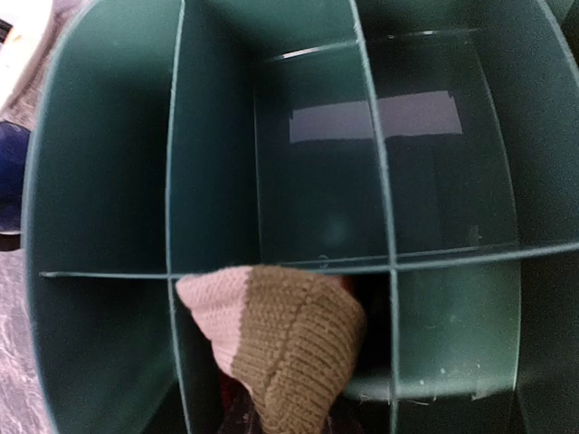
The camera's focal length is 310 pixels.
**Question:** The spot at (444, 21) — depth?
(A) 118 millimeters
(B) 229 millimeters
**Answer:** A

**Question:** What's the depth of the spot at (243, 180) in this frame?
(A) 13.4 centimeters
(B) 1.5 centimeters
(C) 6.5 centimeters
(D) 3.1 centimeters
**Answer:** A

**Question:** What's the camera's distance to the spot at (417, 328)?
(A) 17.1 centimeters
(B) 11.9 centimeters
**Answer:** B

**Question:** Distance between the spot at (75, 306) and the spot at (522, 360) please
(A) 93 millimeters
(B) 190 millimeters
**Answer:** B

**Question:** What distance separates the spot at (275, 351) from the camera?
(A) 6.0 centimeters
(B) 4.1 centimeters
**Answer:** A

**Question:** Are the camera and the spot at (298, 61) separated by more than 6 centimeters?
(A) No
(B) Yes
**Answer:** B

